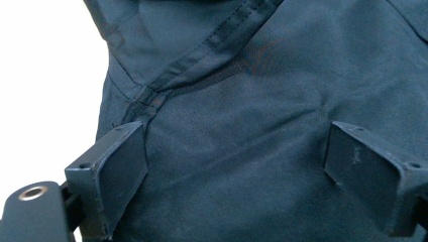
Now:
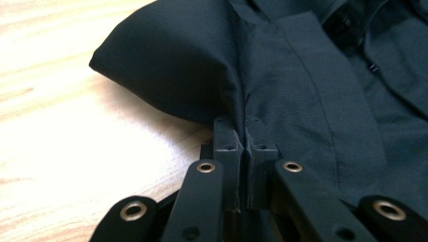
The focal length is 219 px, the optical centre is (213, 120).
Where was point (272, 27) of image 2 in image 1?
out of view
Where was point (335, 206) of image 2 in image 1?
on the gripper
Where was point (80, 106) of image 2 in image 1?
out of view
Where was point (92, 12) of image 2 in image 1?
out of view
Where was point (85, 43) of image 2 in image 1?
out of view
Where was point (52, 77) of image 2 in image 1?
out of view
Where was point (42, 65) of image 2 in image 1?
out of view
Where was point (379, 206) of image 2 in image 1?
on the gripper
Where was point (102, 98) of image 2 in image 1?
out of view
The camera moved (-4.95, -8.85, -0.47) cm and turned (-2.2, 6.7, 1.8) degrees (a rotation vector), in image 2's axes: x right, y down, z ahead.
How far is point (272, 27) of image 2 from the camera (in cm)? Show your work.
Match in image 1: out of view, so can't triangulate
Depth: about 18.2 cm
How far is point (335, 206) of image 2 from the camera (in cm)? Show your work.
Match in image 1: it moves with the camera, so can't triangulate
Depth: about 5.4 cm
